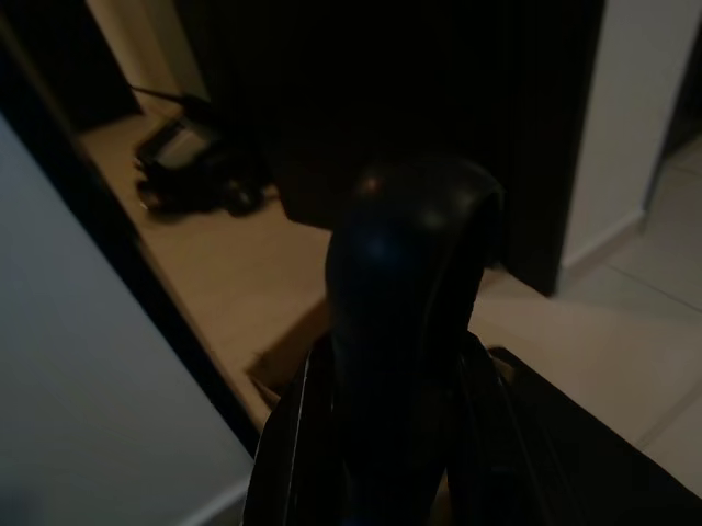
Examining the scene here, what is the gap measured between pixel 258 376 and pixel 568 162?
0.764 meters

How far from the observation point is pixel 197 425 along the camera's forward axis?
2.232ft

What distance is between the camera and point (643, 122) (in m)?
0.956

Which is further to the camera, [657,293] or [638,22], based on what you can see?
[657,293]

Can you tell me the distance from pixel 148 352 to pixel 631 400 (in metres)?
0.882

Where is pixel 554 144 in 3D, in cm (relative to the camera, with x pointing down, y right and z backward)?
(-23.6, 41.7, -89.1)

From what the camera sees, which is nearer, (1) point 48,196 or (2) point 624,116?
(1) point 48,196

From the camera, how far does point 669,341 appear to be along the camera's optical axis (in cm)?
94.1

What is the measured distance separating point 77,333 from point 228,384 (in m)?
0.244

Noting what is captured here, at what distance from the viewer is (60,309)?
0.483 meters

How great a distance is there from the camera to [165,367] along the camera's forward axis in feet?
1.952

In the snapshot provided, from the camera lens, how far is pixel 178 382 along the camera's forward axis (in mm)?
619

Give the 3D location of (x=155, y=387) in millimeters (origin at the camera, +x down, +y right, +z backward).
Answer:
(172, -262, -603)

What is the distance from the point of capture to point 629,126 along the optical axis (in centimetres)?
93.5

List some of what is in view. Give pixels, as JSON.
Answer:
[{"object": "handle", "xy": [411, 264]}]

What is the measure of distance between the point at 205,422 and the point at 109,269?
0.315 meters

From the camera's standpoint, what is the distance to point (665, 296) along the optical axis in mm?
1030

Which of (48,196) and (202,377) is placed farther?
(202,377)
